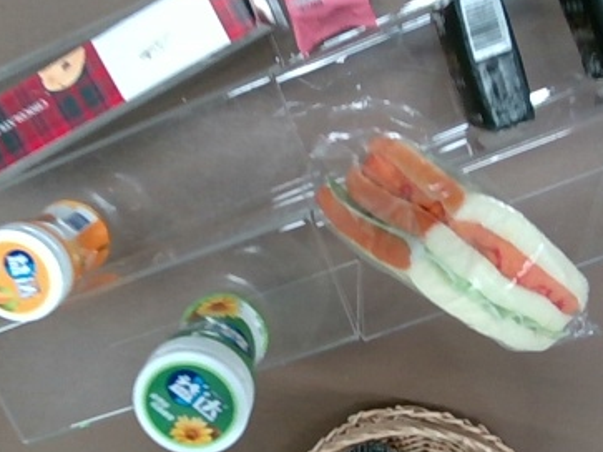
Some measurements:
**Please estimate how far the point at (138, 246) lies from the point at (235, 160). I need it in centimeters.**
About 10.1 cm

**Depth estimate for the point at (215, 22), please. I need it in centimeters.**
About 36.5 cm

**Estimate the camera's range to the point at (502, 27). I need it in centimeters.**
About 32.4 cm

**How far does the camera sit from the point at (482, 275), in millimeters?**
About 266 mm

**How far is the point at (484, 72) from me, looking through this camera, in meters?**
About 0.330 m

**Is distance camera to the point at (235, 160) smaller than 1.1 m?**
Yes

